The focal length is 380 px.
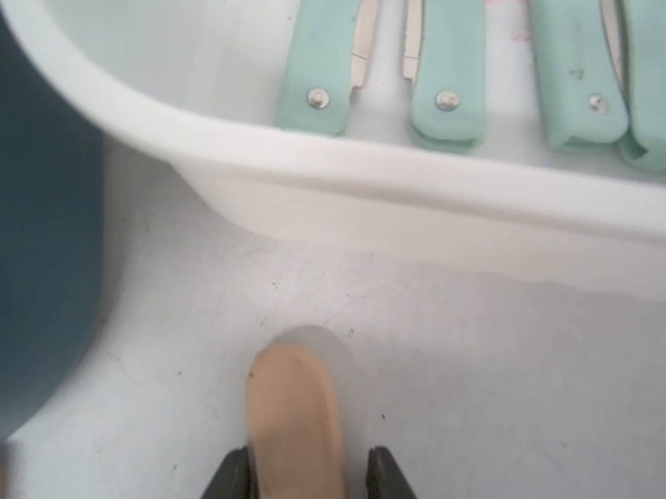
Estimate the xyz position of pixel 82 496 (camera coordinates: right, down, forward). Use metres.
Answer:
(-0.062, 0.057, 0.090)

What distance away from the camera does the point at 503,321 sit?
0.108 m

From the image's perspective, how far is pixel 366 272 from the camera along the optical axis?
110mm

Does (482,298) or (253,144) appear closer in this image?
(253,144)

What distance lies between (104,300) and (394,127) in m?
0.097

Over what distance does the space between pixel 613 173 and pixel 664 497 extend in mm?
81

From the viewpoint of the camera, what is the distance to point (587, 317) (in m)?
0.110

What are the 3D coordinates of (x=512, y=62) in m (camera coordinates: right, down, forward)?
(0.056, -0.055, 0.125)

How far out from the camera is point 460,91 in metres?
0.116

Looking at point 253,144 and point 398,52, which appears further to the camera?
point 398,52

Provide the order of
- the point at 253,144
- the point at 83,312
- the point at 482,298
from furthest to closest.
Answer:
the point at 482,298 > the point at 83,312 > the point at 253,144

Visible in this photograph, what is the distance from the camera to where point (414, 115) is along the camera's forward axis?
0.113 metres

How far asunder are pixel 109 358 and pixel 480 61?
13.4 cm

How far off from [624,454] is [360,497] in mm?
68

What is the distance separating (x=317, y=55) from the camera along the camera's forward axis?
118mm

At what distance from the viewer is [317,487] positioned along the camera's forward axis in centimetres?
8.7

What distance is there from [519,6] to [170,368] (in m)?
0.152

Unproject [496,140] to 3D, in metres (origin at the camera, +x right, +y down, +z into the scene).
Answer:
(0.049, -0.031, 0.119)

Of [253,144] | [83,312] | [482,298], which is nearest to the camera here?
[253,144]

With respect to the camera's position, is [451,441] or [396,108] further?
[396,108]

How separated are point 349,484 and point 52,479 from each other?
0.074m

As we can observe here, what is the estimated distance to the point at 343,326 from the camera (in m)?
0.105

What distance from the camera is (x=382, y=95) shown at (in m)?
0.122
